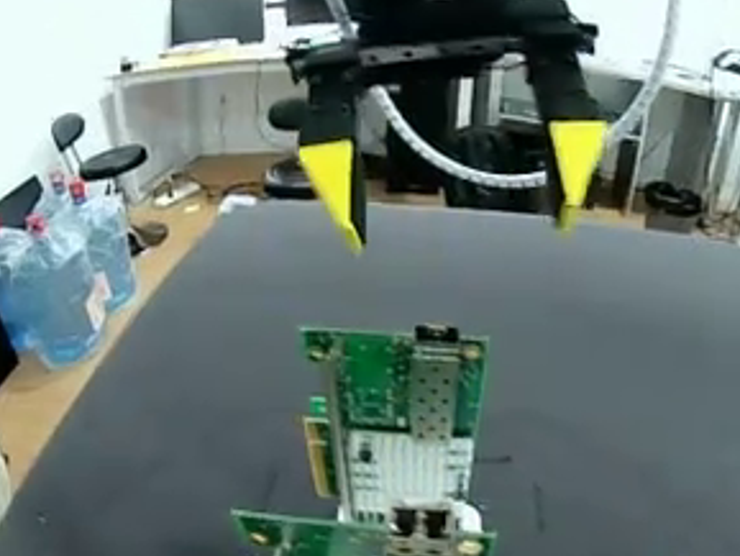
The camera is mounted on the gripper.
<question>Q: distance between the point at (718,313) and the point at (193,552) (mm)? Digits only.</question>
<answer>495</answer>
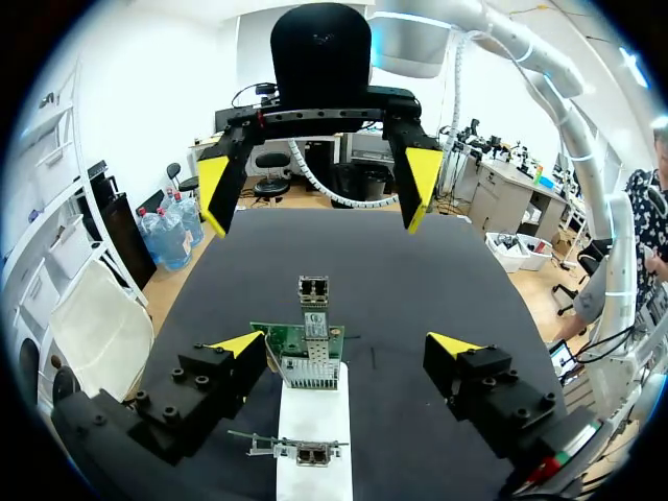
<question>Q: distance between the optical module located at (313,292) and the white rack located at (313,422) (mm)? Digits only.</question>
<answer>175</answer>
